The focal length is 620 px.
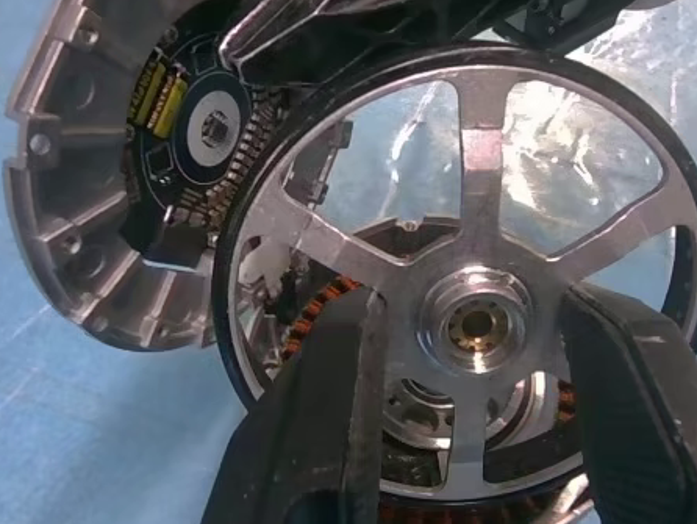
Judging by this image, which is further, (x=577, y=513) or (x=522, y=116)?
(x=522, y=116)

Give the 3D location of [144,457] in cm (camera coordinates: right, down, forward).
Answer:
(-5.3, 5.1, 16.6)

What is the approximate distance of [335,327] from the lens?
0.080 metres

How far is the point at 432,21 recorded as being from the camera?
0.342 ft

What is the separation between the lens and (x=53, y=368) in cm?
18.2

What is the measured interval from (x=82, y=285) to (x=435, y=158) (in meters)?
0.169

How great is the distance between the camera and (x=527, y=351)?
97 millimetres

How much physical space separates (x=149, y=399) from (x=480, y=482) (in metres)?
0.103

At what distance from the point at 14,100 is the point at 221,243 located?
37 millimetres

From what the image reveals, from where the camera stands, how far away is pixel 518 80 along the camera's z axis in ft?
0.274

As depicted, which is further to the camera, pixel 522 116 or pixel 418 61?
pixel 522 116

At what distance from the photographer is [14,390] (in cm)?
17.8

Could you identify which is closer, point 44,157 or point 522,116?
point 44,157

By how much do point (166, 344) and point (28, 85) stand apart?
52mm

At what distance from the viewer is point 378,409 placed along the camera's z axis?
7.4cm

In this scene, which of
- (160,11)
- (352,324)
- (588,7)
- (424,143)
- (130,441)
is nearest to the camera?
(352,324)

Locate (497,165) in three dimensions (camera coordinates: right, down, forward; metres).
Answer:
(0.022, -0.014, 0.088)

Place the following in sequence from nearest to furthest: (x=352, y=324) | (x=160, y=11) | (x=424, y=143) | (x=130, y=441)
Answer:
(x=352, y=324), (x=160, y=11), (x=130, y=441), (x=424, y=143)

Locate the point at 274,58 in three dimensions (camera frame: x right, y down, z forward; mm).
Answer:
(-12, -34, 102)

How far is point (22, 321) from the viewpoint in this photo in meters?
0.193

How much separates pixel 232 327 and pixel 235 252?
0.013 metres

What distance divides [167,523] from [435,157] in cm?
16.3

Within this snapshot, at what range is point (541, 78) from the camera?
0.273ft
